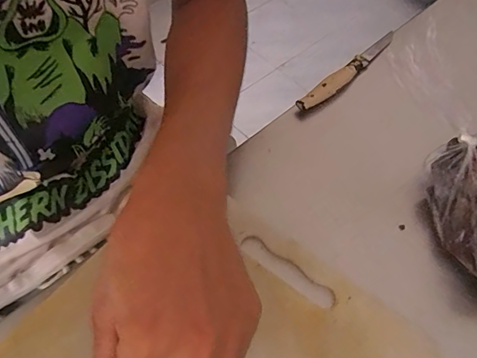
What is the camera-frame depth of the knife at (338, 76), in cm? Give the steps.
Edge pixels: (298, 110), (391, 41)
Real size across the line of sight ≈ 11.4 cm
Size in the image = √((391 - 298)² + (110 - 41)²) = 116 px
Focal length ≈ 430 px
Depth = focal length · real size / size in the image = 430 · 11.4 / 116 = 42.3 cm
